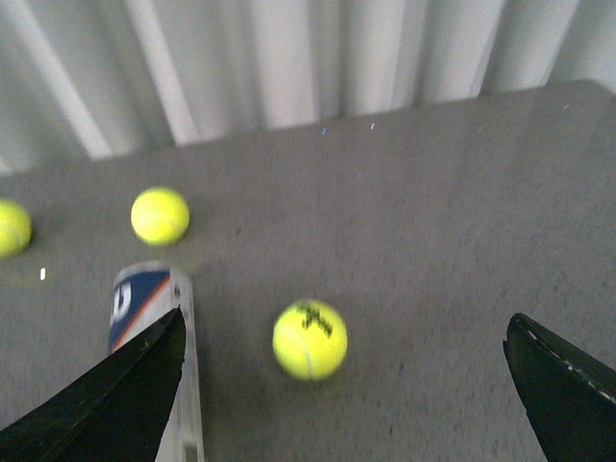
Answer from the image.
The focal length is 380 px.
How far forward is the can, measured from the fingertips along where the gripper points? Approx. 20.1cm.
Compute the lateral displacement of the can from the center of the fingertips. Probably 15.2cm to the left.
